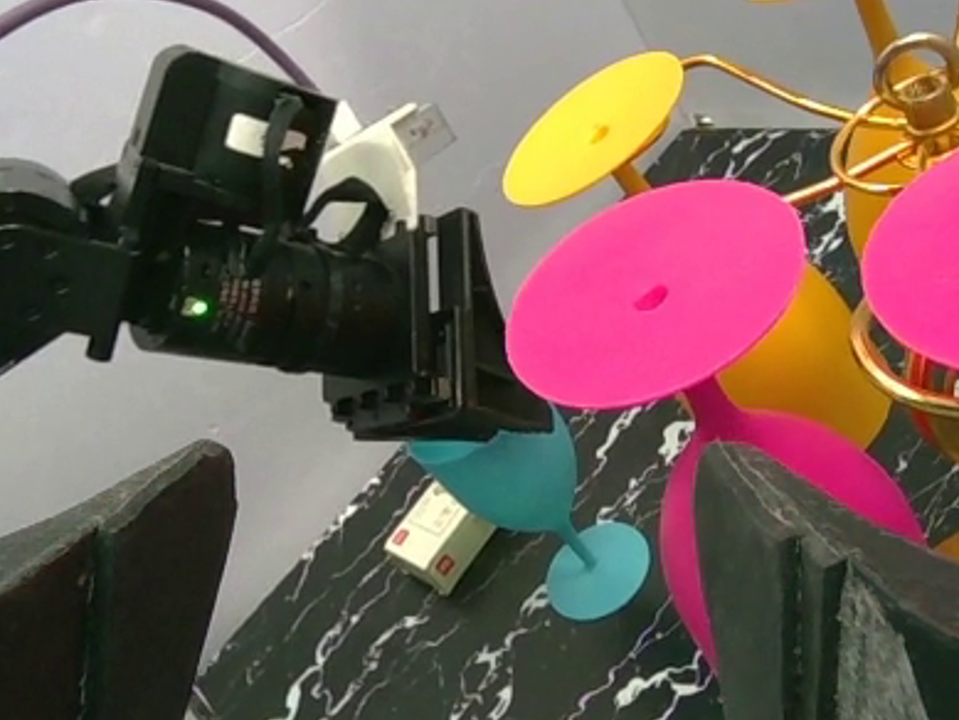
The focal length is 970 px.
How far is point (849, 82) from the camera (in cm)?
85.2
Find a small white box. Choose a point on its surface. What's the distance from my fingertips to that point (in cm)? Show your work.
Where the fingertips would meet: pixel (461, 459), depth ≈ 14.9 cm
Small white box: pixel (440, 538), depth ≈ 68.8 cm
Ahead = object depth − fingertip depth = 68.8 − 14.9 = 53.9 cm
Right of the fingertips ≈ -4.5 cm
Down from the fingertips ≈ 11.7 cm
Straight-line distance = √(ahead² + right² + down²) = √(53.9² + (-4.5)² + 11.7²) = 55.3 cm
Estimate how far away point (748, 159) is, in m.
0.903
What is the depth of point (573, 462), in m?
0.568
